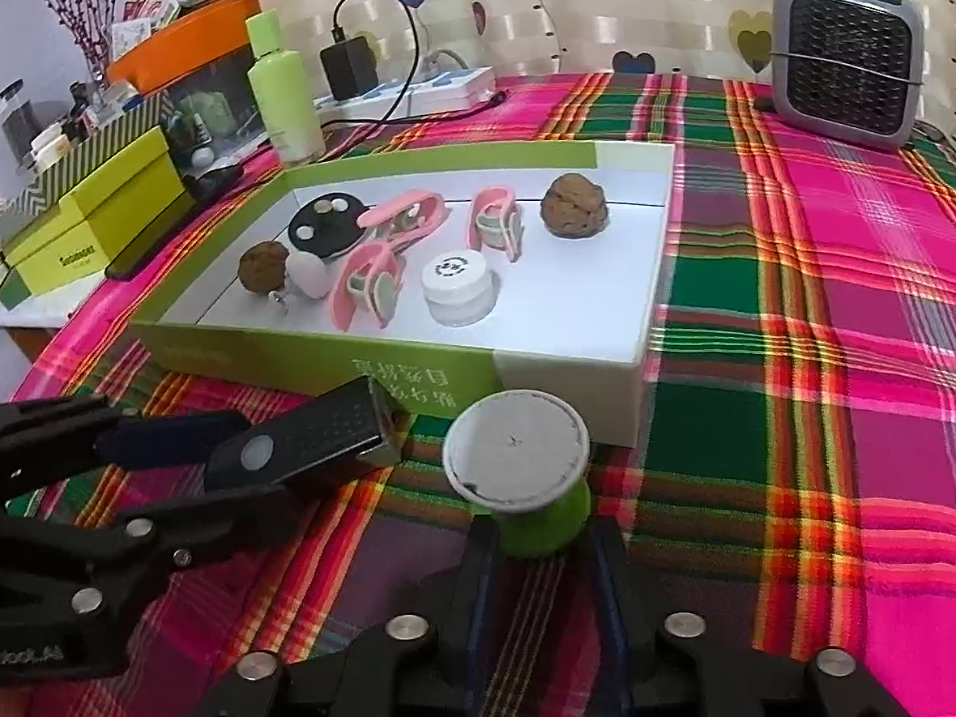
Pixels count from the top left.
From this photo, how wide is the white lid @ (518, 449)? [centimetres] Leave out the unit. 3.4
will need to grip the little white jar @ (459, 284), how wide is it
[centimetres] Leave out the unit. 2.7
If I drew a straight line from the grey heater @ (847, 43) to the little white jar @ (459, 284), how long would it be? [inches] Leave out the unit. 12.8
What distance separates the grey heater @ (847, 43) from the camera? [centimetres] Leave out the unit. 22.8
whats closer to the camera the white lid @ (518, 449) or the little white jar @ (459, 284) white lid
